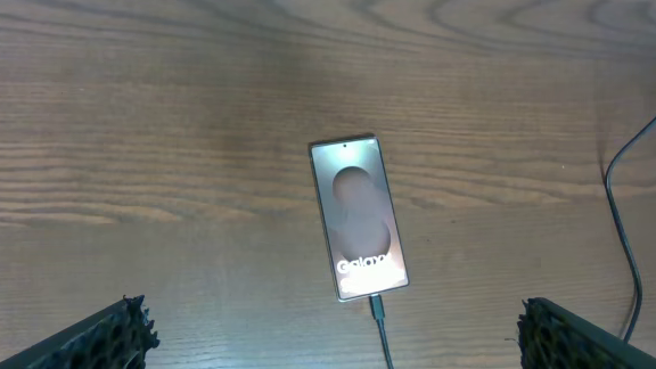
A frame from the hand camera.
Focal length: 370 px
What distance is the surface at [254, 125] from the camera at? 39.2 centimetres
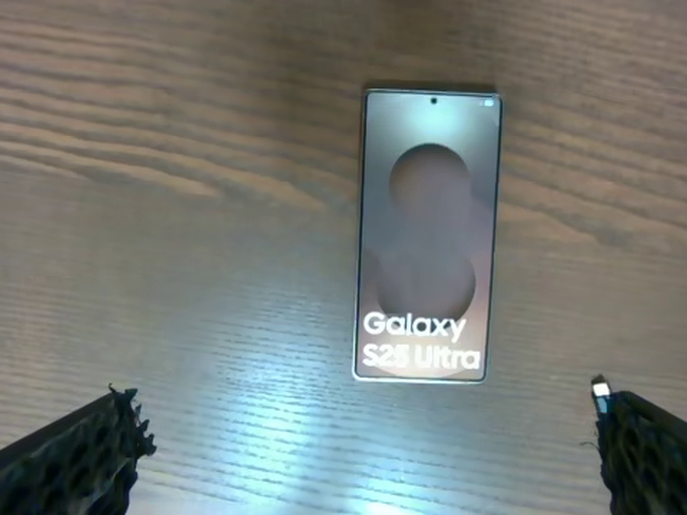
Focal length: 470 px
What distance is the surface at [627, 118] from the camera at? 26.2 centimetres
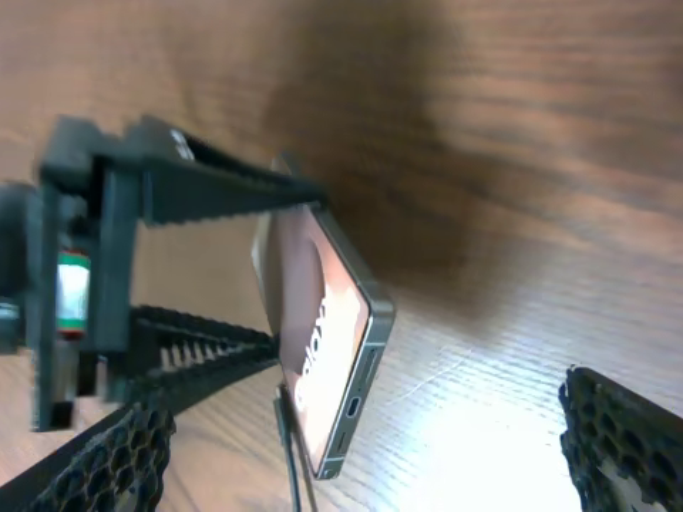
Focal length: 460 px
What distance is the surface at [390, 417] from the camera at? 25.1 centimetres
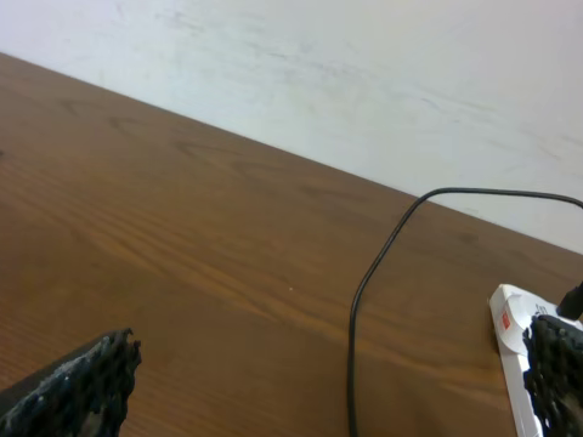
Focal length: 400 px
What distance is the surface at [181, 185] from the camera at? 48.4 centimetres
